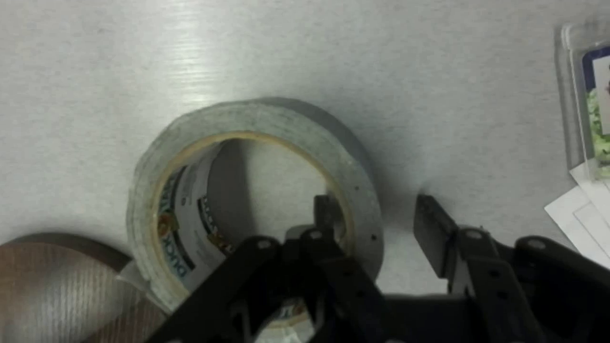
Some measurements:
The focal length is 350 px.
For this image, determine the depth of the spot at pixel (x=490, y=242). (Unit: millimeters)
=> 121 mm
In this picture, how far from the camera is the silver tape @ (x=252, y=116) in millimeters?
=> 115 mm
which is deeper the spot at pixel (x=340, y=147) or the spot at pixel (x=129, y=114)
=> the spot at pixel (x=129, y=114)
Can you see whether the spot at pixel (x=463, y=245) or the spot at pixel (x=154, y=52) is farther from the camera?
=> the spot at pixel (x=154, y=52)
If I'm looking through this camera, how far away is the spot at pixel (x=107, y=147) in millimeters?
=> 182 mm
